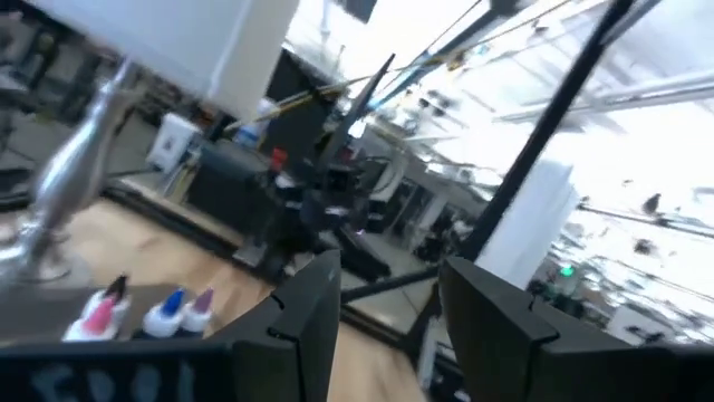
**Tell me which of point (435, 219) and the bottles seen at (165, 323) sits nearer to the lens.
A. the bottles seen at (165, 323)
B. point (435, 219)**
A. the bottles seen at (165, 323)

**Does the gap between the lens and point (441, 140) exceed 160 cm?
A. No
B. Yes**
B. Yes

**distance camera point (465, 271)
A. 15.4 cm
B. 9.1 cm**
B. 9.1 cm

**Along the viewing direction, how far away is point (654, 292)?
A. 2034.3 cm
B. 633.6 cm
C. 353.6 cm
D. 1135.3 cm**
C. 353.6 cm

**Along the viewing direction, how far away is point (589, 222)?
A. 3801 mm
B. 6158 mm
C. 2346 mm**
A. 3801 mm

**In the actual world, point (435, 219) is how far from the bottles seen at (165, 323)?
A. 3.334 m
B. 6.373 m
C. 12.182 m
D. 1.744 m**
A. 3.334 m

